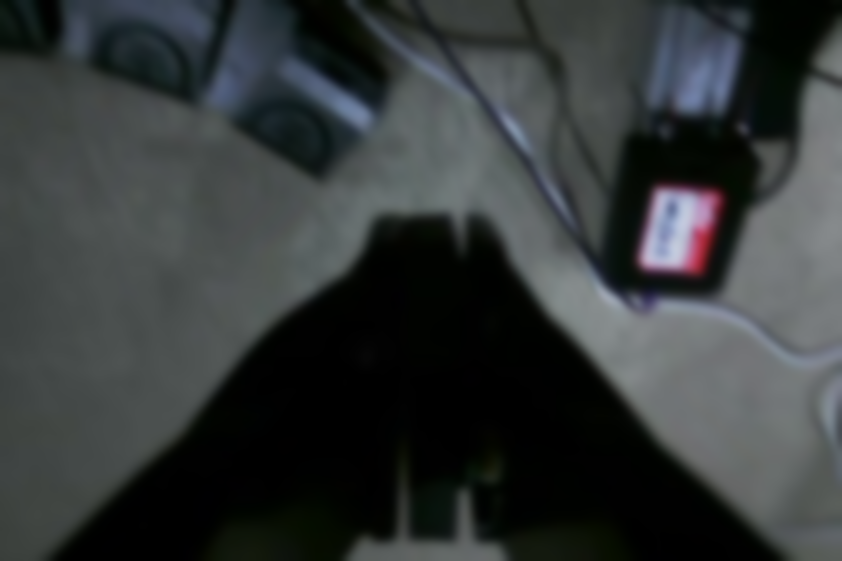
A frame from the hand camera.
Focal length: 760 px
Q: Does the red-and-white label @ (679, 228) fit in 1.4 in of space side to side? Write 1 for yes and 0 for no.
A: 0
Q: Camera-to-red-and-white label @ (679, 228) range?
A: 21.4 in.
